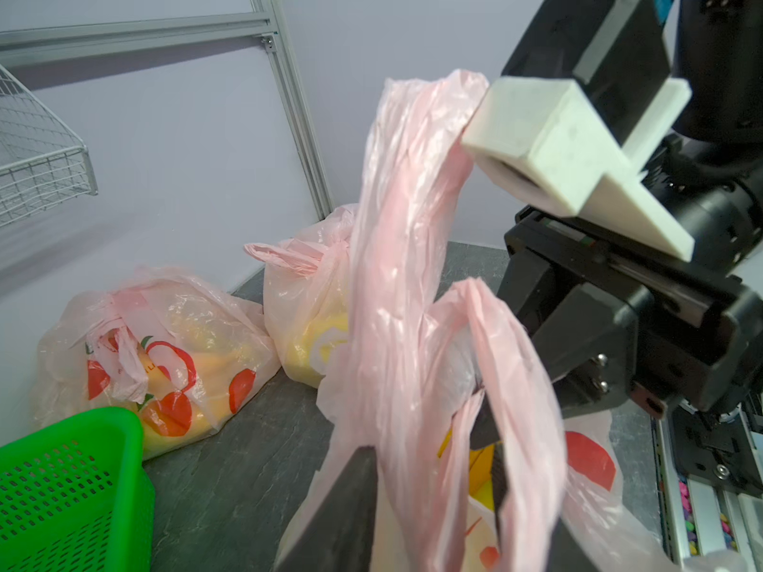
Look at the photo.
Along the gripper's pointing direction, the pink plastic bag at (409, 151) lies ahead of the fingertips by 0.037 m.
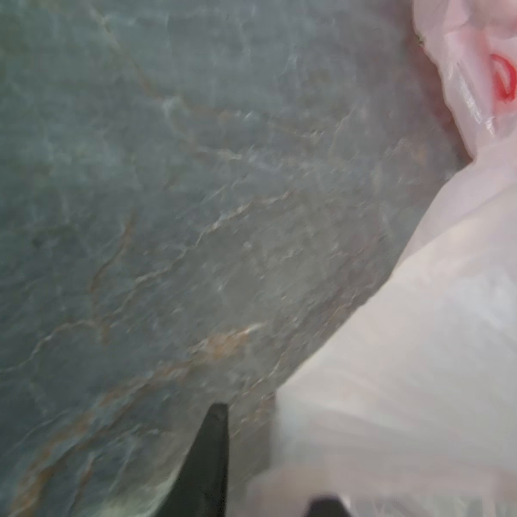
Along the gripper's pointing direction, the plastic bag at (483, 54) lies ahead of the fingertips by 0.242 m.
